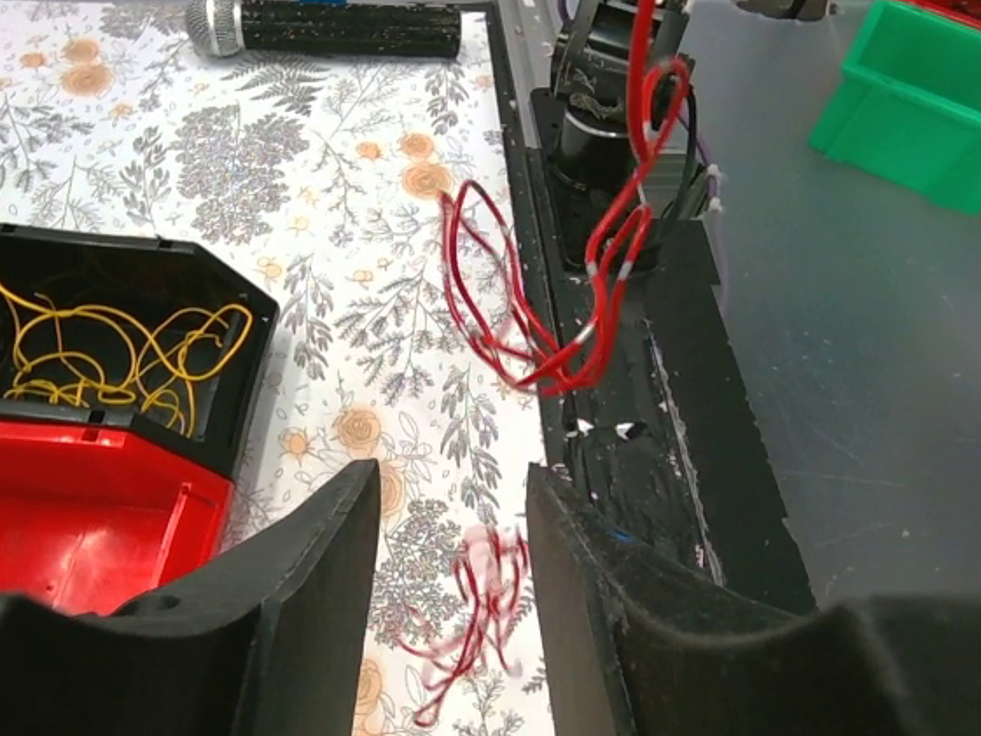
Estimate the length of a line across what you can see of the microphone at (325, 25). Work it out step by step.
Real size ≈ 22.9 cm
Endpoints: (186, 24), (460, 26)
Apparent size = √((460 - 186)² + (26 - 24)²) = 274 px
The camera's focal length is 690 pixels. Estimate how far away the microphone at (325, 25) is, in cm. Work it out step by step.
Distance from the camera = focal length × real size / apparent size = 690 × 22.9 / 274 = 57.7 cm
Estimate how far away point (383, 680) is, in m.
0.350
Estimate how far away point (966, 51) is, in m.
0.549
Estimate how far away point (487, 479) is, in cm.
41.0
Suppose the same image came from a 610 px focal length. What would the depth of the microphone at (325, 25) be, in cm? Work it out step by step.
Distance from the camera = focal length × real size / apparent size = 610 × 22.9 / 274 = 51.0 cm
